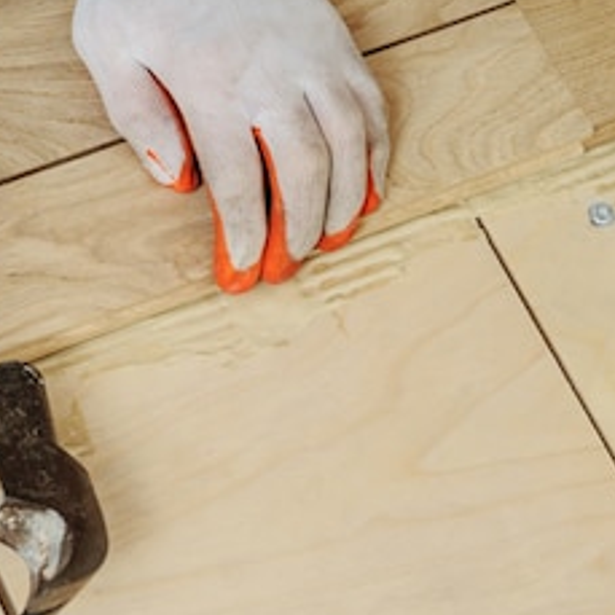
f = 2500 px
Measure the straight-line distance from the hammer's metal head near [36, 492] to the white work glove near [234, 81].
(A) 22.7 centimeters
(B) 13.0 centimeters
Answer: A
How far does the white work glove near [234, 81] lie from the point of view of this shot?
(A) 113.7 centimeters
(B) 41.1 centimeters
(C) 68.4 centimeters
Answer: A
